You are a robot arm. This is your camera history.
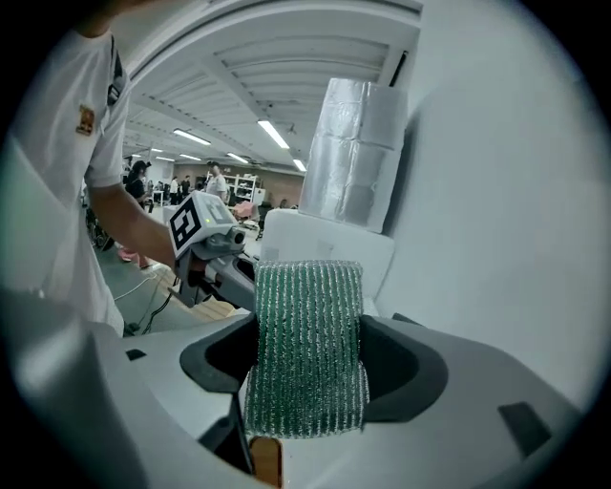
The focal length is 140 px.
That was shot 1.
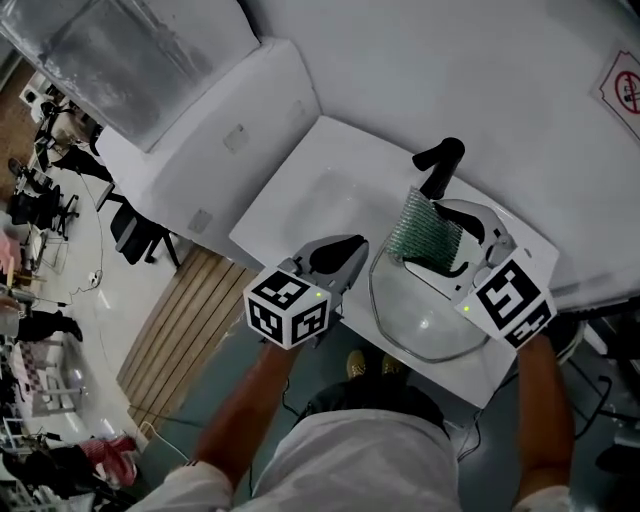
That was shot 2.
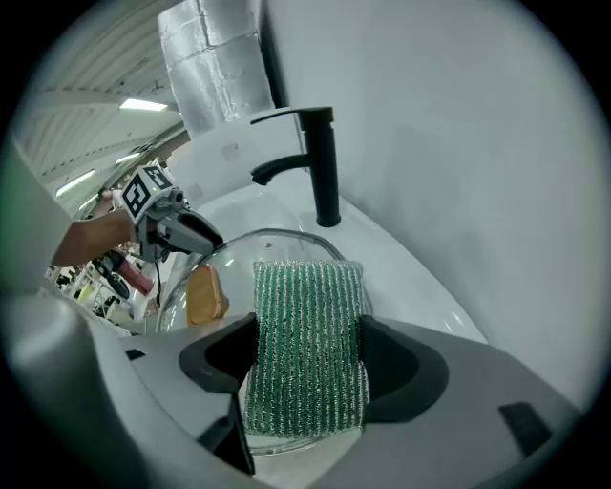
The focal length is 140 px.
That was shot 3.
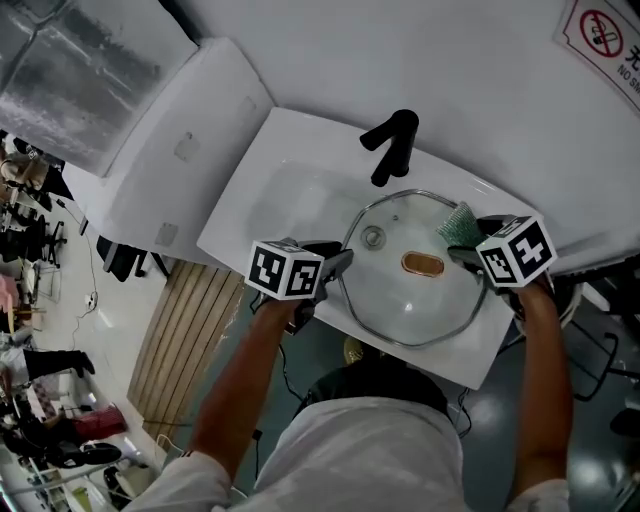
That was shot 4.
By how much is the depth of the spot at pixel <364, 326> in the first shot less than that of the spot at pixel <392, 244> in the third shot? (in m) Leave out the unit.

0.113

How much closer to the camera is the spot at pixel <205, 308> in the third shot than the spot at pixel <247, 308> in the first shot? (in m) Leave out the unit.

0.053

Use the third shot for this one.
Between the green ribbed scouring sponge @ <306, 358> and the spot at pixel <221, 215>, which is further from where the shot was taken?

spot at pixel <221, 215>

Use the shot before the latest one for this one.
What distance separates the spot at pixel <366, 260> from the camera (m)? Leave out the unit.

0.188

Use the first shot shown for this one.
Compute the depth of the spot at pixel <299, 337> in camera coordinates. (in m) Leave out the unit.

0.079

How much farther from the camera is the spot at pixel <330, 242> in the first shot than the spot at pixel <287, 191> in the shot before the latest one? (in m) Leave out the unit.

0.131

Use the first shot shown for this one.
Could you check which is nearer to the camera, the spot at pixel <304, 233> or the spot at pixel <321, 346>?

spot at pixel <321, 346>

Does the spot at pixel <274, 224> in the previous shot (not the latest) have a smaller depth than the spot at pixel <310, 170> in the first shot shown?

yes

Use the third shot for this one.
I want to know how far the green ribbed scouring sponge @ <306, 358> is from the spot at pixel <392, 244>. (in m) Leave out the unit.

0.180

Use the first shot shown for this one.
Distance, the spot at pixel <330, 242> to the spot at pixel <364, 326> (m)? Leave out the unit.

0.455

